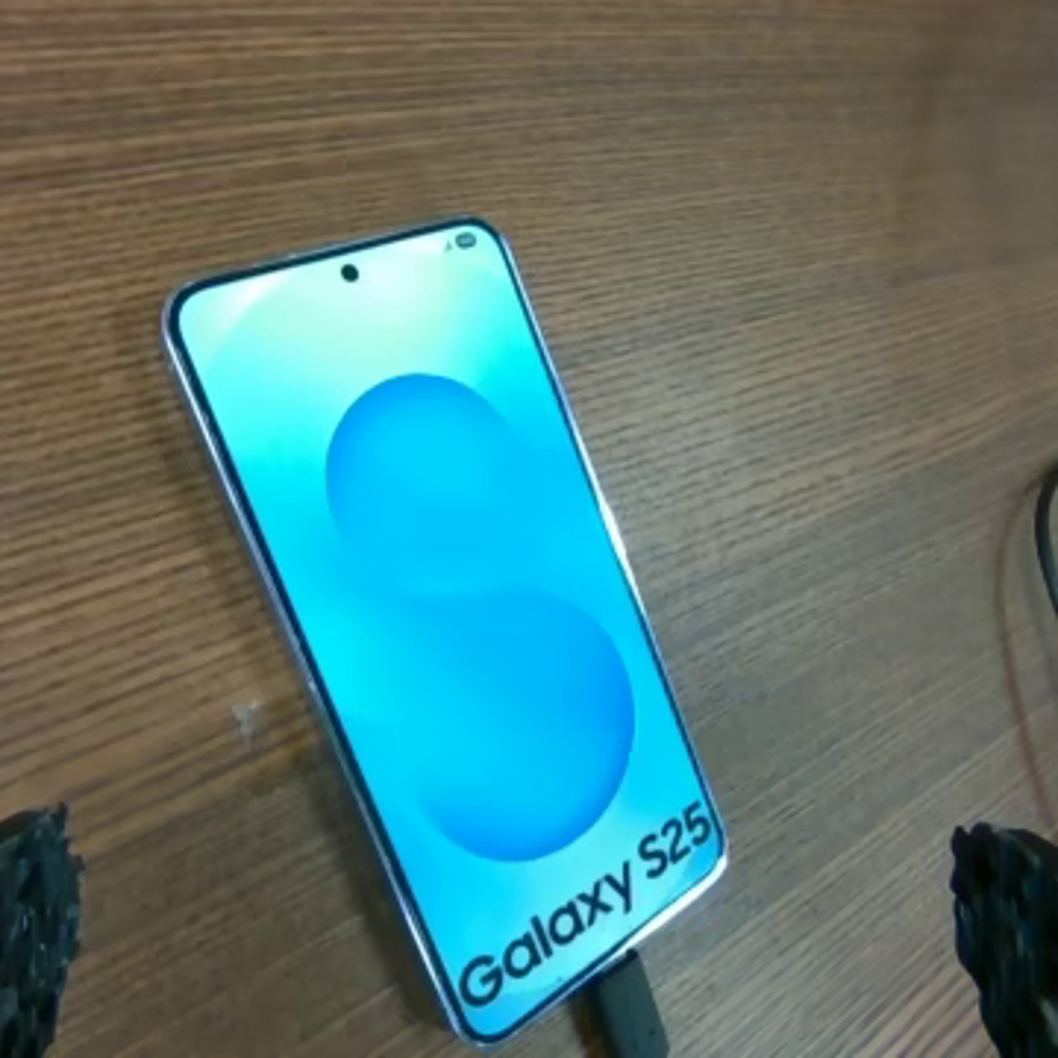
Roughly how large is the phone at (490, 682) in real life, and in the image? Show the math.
Physical span ≈ 14.5 cm
Edge pixels: (318, 252), (603, 964)
Span in the image = sqrt((603 - 318)^2 + (964 - 252)^2) = 767 px
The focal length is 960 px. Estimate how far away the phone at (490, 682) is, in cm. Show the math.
Distance from the camera = focal length * physical span / span in the image = 960 * 14.5 / 767 = 18.1 cm
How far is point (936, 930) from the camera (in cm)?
25.3
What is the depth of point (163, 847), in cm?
15.4
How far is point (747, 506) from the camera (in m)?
0.232
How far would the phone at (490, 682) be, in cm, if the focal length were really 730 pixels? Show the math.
Distance from the camera = focal length * physical span / span in the image = 730 * 14.5 / 767 = 13.8 cm
